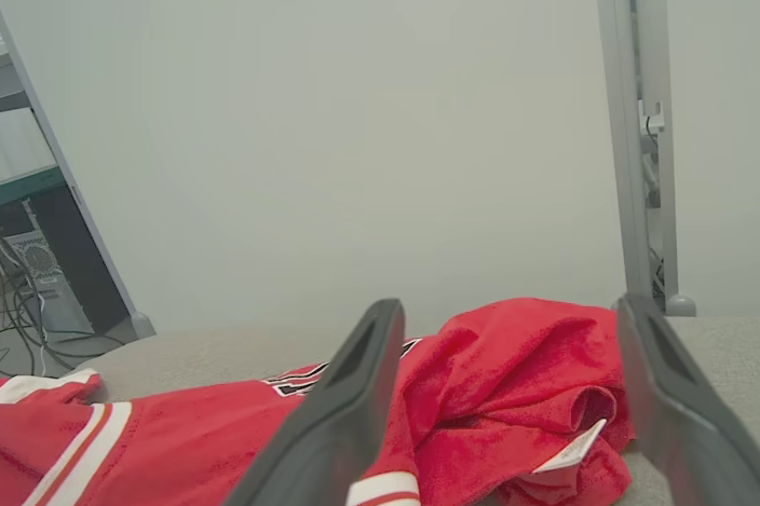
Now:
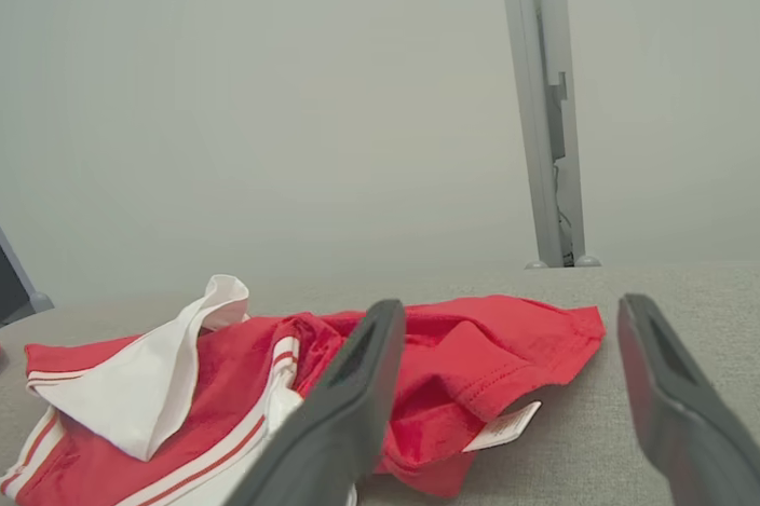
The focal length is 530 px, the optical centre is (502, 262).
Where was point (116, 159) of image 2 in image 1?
[213, 189]
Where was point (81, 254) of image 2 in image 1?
[178, 277]
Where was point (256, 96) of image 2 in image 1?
[346, 130]
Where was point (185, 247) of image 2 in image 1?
[273, 275]
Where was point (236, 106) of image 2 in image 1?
[327, 139]
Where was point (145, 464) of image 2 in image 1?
out of view
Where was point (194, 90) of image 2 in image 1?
[288, 124]
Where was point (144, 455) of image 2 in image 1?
out of view
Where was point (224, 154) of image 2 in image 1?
[313, 186]
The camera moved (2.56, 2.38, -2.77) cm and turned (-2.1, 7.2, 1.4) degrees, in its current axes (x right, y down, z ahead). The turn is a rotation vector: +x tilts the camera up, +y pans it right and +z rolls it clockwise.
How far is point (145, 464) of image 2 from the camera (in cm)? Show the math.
Same point in image 1: out of view, so can't triangulate
Estimated depth ≈ 27.5 cm
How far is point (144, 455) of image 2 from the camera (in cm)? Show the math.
Same point in image 1: out of view, so can't triangulate
Estimated depth ≈ 27.6 cm
